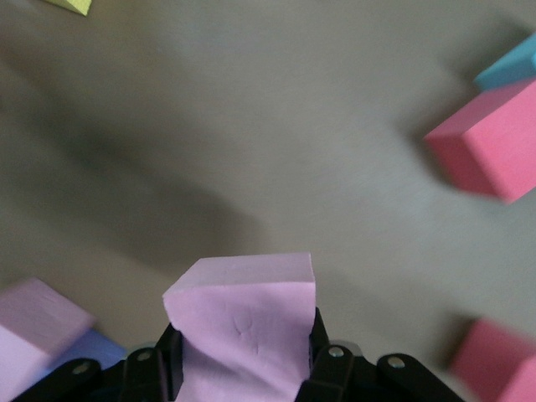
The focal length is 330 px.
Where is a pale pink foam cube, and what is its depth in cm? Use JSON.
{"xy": [243, 310], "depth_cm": 12.5}
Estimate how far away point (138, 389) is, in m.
0.089
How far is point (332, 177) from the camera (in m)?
0.273
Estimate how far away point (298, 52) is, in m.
0.260
